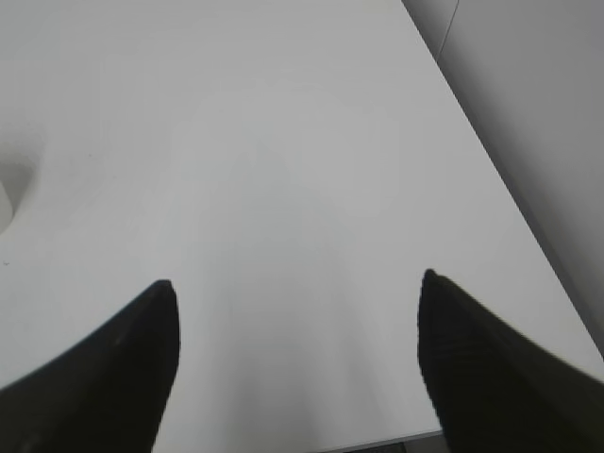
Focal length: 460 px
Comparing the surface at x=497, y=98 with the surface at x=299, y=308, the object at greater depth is the surface at x=497, y=98.
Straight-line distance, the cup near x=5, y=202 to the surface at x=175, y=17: 31.6 centimetres.
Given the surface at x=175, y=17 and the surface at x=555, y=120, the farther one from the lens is the surface at x=175, y=17.
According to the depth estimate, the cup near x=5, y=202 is 36.0 centimetres from the camera.
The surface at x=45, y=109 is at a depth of 45.5 centimetres.
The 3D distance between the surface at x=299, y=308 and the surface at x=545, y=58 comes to 31.7 centimetres.
